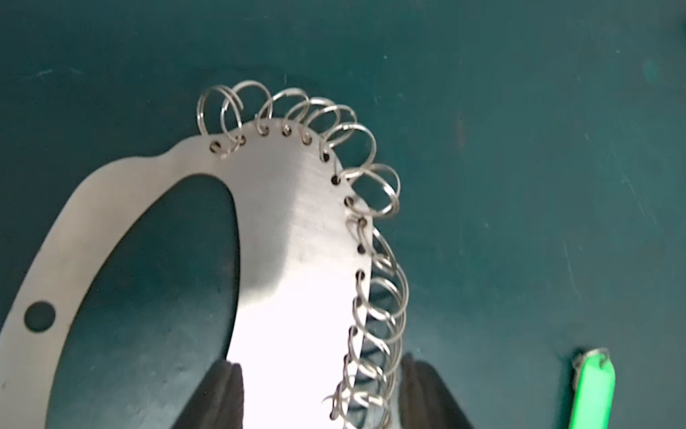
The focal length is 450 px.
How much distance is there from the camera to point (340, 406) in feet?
0.602

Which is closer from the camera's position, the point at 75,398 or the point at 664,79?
the point at 75,398

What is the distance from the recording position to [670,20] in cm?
26.2

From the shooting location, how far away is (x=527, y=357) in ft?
0.720

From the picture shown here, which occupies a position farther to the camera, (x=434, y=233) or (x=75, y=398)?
(x=434, y=233)

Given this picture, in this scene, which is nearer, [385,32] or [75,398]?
[75,398]

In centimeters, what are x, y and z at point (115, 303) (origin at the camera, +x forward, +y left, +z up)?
(15.3, 7.5, -2.6)

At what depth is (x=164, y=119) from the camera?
157 mm

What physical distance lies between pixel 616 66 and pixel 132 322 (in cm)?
25.9

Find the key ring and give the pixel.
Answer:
(286, 245)

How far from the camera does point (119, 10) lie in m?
0.149

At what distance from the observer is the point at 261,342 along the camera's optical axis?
17.1cm

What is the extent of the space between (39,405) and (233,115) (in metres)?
0.104

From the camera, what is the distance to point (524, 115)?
0.719 ft

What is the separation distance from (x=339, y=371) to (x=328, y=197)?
0.199ft

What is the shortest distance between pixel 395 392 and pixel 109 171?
0.435ft

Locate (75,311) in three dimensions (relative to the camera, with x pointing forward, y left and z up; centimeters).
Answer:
(14.9, 8.6, -2.8)

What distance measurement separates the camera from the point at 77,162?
5.78 inches
